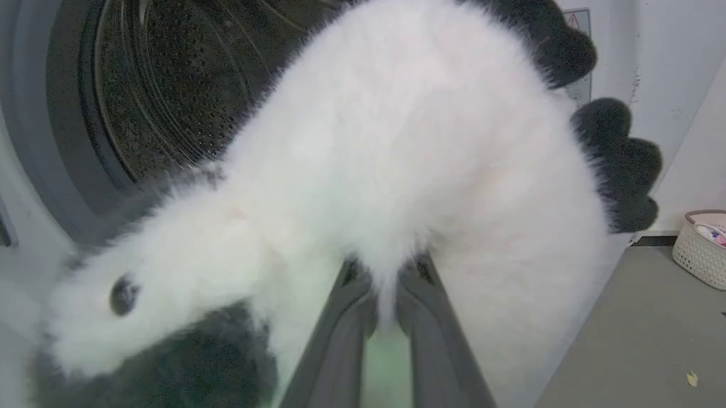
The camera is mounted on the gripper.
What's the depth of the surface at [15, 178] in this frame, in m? approximately 0.230 metres
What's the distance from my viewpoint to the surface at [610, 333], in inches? approximately 29.0 inches
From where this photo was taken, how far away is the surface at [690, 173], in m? approximately 0.948 metres
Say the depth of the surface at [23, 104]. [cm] approximately 20.9 centimetres
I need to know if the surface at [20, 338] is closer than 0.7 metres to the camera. yes
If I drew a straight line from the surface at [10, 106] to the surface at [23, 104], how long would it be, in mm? approximately 8 millimetres
